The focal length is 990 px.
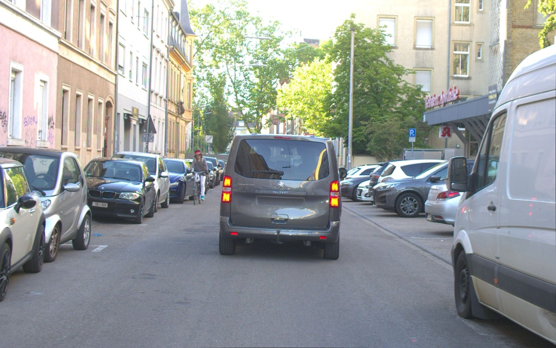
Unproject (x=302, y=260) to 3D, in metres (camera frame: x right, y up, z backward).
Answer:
(0.39, -1.34, -14.92)

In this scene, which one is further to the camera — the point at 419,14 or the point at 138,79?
the point at 419,14

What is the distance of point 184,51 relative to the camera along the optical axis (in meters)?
67.5

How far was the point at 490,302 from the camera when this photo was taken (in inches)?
360

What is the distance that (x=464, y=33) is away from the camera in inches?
2650

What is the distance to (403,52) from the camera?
67.2 metres

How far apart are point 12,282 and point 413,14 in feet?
195

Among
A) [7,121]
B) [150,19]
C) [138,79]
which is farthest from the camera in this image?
[150,19]

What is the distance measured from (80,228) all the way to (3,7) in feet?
32.5

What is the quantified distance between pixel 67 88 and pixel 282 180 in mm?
17856

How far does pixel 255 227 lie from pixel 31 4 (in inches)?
547

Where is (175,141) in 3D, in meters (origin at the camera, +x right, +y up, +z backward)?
(-6.55, 1.89, -64.76)

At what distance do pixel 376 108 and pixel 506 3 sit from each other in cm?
1300

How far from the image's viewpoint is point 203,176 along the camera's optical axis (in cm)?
3273

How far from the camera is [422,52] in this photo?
2646 inches

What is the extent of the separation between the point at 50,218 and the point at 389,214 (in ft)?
59.8

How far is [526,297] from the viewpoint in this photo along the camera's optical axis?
25.6 feet

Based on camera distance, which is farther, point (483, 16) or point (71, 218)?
point (483, 16)

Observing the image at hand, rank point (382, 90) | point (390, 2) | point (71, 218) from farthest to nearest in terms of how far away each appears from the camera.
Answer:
point (390, 2)
point (382, 90)
point (71, 218)

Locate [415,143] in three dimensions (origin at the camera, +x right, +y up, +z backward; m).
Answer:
(8.75, 1.66, -62.22)

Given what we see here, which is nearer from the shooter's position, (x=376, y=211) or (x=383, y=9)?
(x=376, y=211)

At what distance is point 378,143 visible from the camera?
50.8 m

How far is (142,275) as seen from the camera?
40.9 ft
